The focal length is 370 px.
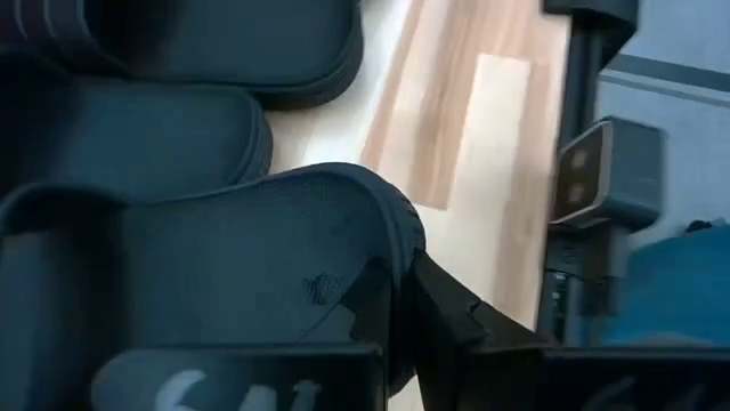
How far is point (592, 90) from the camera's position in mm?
248

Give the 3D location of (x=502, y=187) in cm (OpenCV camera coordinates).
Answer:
(8.3, -1.3, 22.8)

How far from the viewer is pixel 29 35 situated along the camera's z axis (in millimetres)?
212

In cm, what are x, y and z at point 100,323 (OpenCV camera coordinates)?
(-12.6, 5.4, 17.2)

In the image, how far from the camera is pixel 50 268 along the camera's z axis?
0.165 metres

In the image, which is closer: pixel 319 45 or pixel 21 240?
pixel 21 240

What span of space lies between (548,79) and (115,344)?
299mm

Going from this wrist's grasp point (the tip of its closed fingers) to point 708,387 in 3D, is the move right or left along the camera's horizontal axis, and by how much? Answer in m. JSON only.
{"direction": "right", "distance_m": 0.023}

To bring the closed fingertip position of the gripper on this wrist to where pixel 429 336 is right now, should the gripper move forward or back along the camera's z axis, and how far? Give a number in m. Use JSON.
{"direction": "back", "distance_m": 0.034}

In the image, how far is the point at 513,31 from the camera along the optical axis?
0.269m

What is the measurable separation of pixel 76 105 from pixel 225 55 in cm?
9.1

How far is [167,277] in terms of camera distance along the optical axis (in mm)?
164

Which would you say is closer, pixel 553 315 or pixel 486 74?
pixel 553 315

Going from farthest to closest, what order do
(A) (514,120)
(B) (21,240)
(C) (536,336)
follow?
(A) (514,120), (B) (21,240), (C) (536,336)

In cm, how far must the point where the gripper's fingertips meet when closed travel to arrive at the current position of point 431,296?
3.2

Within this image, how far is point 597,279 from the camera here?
7.08 inches

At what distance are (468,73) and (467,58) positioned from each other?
0.042 feet

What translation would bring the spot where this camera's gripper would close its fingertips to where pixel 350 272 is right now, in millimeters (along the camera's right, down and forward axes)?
(-15, 0, 2)

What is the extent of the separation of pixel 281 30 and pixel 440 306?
0.732ft

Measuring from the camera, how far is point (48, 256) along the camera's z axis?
0.542 feet

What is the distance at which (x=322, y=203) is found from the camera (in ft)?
0.389

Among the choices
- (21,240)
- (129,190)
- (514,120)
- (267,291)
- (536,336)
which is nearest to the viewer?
(536,336)

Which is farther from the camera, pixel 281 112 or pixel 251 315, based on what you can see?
pixel 281 112

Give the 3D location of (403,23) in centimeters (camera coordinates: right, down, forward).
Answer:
(2.6, -13.9, 27.4)

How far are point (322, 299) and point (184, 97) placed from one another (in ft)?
0.558

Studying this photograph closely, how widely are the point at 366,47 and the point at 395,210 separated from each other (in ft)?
0.663

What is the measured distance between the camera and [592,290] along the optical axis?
183mm
